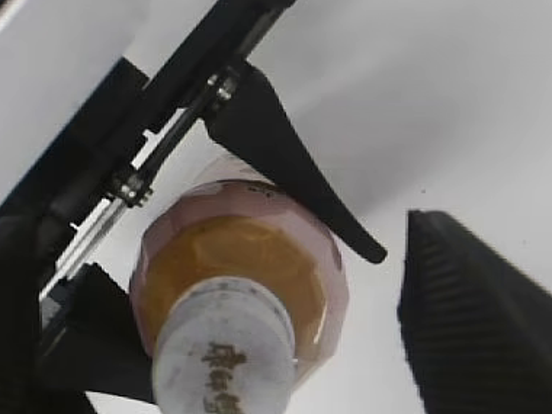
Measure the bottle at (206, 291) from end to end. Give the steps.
Actual span ~ 6.1 cm
Edge pixels: (142, 240), (309, 374)
Span in pixels = sqrt((309 - 142)**2 + (374 - 240)**2) = 214 px
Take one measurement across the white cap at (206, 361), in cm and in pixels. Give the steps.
Actual span ~ 3.0 cm
Edge pixels: (154, 361), (294, 361)
Span in pixels = 294 - 154 = 140 px
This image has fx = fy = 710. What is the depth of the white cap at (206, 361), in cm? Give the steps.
Distance = focal length * actual span / span in pixels = 710 * 3.0 / 140 = 15.2 cm
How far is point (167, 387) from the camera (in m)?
0.153
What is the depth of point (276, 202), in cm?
21.2
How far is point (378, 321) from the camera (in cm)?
36.4
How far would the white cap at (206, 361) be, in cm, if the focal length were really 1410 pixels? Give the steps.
Distance = focal length * actual span / span in pixels = 1410 * 3.0 / 140 = 30.2 cm
